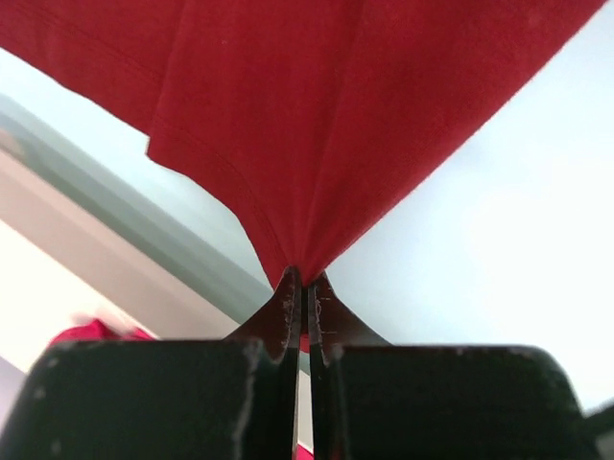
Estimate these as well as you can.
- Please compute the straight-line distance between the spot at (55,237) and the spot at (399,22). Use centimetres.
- about 18.4cm
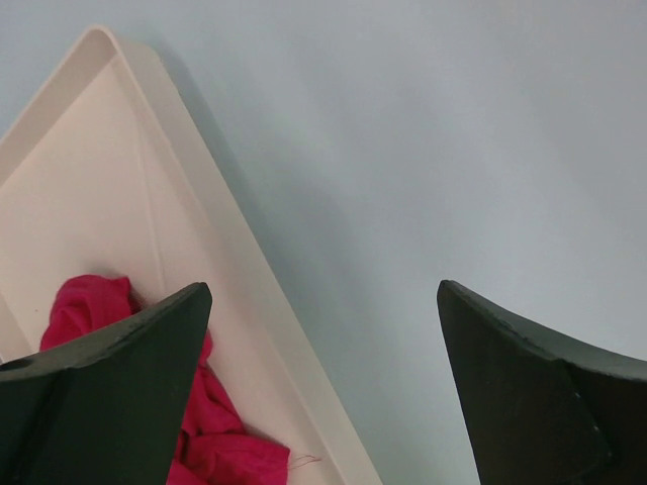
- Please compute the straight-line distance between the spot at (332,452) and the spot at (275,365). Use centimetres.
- about 6.2cm
